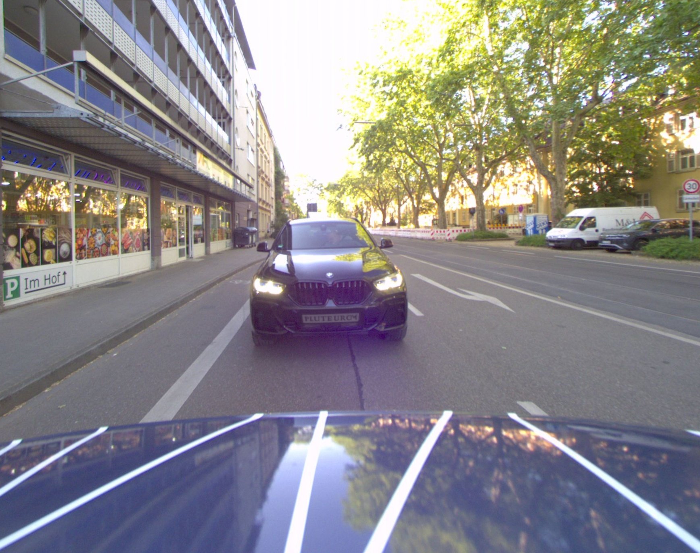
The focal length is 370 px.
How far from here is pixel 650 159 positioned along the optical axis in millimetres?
30802

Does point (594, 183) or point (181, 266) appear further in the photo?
point (594, 183)

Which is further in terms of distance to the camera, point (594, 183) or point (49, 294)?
point (594, 183)

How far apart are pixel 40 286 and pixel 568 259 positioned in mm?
18486

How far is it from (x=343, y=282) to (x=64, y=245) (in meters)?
6.73

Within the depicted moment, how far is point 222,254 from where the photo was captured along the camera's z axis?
19.4 metres

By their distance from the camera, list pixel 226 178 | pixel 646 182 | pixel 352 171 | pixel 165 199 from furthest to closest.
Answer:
pixel 352 171, pixel 646 182, pixel 226 178, pixel 165 199

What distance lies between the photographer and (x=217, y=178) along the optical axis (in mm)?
14324

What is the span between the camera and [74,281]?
7.65 m

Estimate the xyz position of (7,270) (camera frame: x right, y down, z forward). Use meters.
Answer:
(-5.81, -0.09, 5.84)

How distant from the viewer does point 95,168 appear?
849 cm

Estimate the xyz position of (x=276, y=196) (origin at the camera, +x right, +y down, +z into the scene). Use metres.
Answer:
(-11.82, -12.77, 56.37)

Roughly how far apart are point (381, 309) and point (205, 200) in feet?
50.9

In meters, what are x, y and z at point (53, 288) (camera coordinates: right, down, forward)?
(-5.93, 0.23, 6.98)

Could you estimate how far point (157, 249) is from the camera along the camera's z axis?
11596 millimetres

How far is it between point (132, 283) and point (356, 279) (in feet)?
26.5

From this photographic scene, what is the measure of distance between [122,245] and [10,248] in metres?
3.80

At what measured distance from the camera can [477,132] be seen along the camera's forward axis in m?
29.6

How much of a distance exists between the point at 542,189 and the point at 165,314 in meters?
46.7

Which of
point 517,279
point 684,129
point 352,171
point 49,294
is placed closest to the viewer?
point 49,294

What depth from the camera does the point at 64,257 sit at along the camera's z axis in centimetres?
728

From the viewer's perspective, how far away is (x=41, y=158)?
6545 mm

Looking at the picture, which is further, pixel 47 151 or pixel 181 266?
pixel 181 266
